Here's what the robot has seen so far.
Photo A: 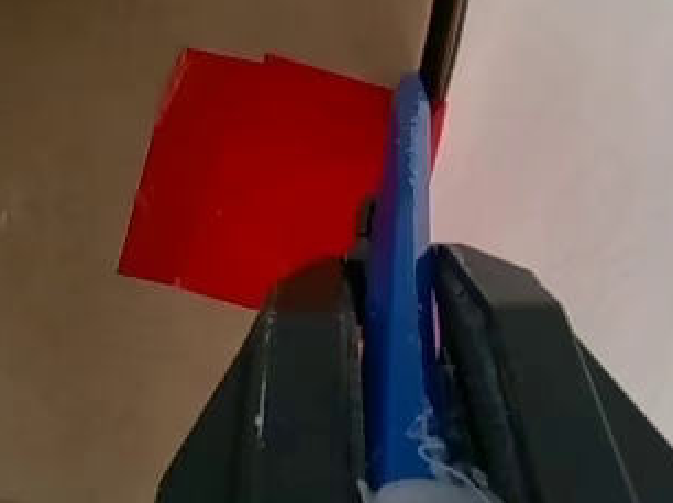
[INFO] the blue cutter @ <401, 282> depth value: 82 millimetres
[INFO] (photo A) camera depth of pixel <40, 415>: 141 millimetres
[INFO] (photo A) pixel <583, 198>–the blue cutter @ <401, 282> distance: 137 millimetres
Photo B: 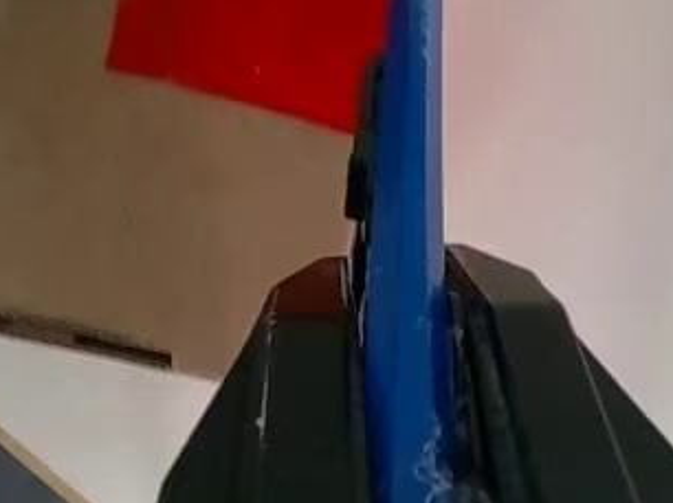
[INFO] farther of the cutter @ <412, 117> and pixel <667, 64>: Pixel <667, 64>
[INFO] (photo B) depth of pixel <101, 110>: 141 millimetres
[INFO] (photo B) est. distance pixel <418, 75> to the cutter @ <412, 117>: 6 millimetres
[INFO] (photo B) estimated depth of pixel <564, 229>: 195 millimetres
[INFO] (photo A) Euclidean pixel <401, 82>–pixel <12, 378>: 79 millimetres
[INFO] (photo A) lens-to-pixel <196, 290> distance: 142 millimetres
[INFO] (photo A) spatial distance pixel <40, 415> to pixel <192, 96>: 57 millimetres
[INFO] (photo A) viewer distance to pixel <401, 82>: 140 millimetres
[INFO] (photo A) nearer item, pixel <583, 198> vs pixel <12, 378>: Pixel <12, 378>
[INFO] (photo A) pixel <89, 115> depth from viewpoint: 142 millimetres
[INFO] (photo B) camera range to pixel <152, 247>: 143 millimetres
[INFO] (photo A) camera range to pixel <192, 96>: 142 millimetres
